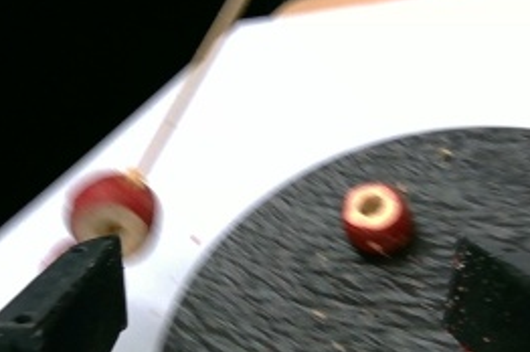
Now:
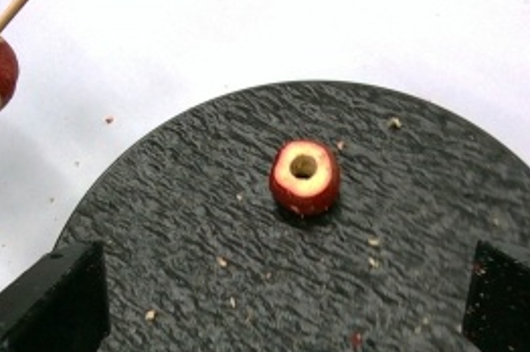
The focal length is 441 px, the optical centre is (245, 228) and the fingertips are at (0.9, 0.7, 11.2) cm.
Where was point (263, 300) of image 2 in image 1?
[358, 336]
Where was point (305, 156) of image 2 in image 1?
[372, 198]
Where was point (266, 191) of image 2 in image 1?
[348, 238]
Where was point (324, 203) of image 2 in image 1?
[400, 232]
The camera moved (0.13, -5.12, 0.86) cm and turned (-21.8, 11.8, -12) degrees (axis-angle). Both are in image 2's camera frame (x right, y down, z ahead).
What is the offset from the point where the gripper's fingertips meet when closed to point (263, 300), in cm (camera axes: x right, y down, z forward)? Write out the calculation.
Same point in image 1: (358, 336)
Lens distortion: small
Corrected for the turn = (358, 336) rotated by (21.8, -11.8, 12) degrees = (257, 176)
Shift in y = 176 - 300 = -124 px
Pixels from centre = 176 - 228 = -52 px
Depth = (focal length * move down - pixels from centre * move ahead) / shift = (441 * (-5.12) - (-52) * 0.86) / (-124) = (-2257.92 - (-44.72)) / (-124) = -2213.2 / (-124) = 17.8 cm
Right of the camera = (x - centre x) * depth / focal length = (263 - 245) * 17.8 / 441 = 0.7 cm
Down from the camera = (y - centre y) * depth / focal length = (300 - 228) * 17.8 / 441 = 2.9 cm
From the fingertips = (right, down, depth) - fingertips = (0.7, 2.9, 17.8) - (0.9, 0.7, 11.2) = (-0.2, 2.2, 6.6) cm
Between the fingers? no
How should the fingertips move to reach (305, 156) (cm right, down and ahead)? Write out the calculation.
Same point in image 1: (372, 198)
Lens distortion: small
Corrected for the turn = (372, 198) rotated by (21.8, -11.8, 12) degrees = (307, 42)
Shift in y = 42 - 156 = -114 px
Pixels from centre = 42 - 228 = -186 px
Depth = (focal length * move down - pixels from centre * move ahead) / shift = (441 * (-5.12) - (-186) * 0.86) / (-114) = (-2257.92 - (-159.96)) / (-114) = -2097.96 / (-114) = 18.4 cm
Right of the camera = (x - centre x) * depth / focal length = (305 - 245) * 18.4 / 441 = 2.5 cm
Down from the camera = (y - centre y) * depth / focal length = (156 - 228) * 18.4 / 441 = -3.0 cm
From the fingertips = (right, down, depth) - fingertips = (2.5, -3.0, 18.4) - (0.9, 0.7, 11.2) = (1.6, -3.7, 7.2) cm
Between the fingers? no
